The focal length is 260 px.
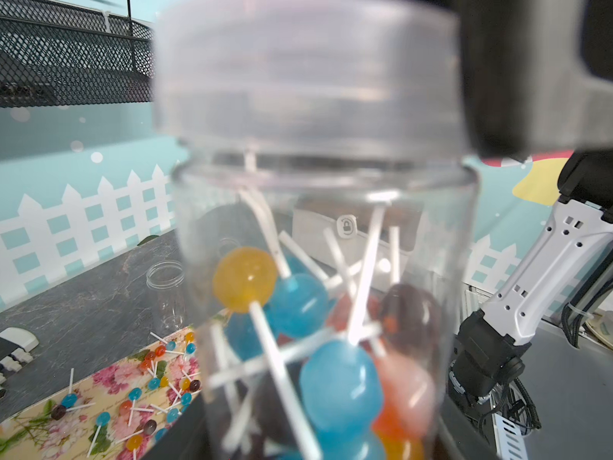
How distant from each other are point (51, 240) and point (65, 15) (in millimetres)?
370

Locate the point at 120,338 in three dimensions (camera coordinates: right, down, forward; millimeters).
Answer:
(-308, 168, 450)

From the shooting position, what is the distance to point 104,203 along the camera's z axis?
589mm

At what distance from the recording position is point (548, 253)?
12.52 inches

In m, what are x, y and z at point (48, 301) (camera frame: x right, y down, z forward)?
(-0.458, 0.118, 0.486)

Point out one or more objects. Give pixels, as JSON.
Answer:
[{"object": "empty clear jar", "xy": [165, 279]}, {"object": "clear plastic jar", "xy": [326, 239]}]

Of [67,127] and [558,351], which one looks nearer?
[67,127]

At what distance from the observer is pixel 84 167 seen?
53.6 centimetres

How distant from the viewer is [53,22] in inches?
15.30

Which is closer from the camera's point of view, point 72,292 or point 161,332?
point 161,332

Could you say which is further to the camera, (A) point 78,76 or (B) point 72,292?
(B) point 72,292

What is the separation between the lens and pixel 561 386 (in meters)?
0.486

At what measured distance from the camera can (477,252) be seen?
0.676 metres

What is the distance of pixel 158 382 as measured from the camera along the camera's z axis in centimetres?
39.1

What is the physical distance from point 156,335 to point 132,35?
503 millimetres

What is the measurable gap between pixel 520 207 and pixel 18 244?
1.041 meters

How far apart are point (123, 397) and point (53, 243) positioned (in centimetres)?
34.5

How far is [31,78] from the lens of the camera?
1.006 feet
